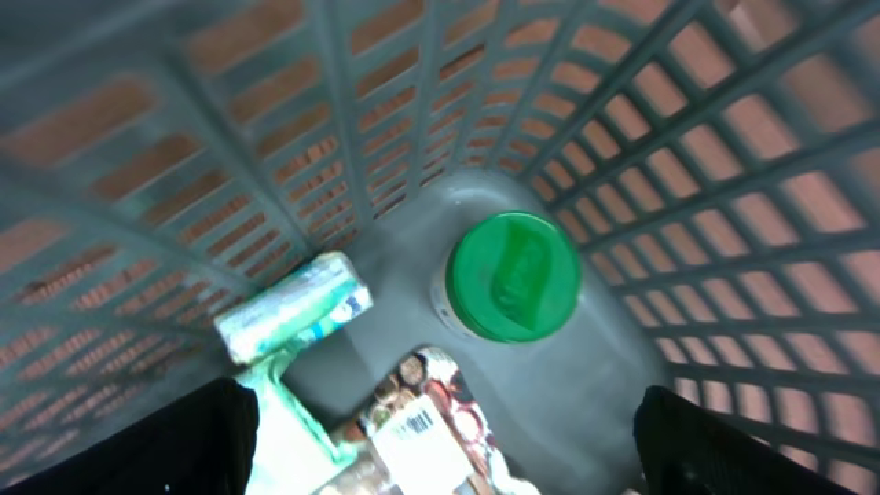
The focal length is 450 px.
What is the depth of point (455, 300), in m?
0.218
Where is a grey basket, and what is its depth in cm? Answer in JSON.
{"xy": [227, 128], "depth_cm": 11.4}
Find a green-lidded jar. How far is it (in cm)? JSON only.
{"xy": [505, 288], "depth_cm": 21.6}
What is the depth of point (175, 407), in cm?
7.5
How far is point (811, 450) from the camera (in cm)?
21.0
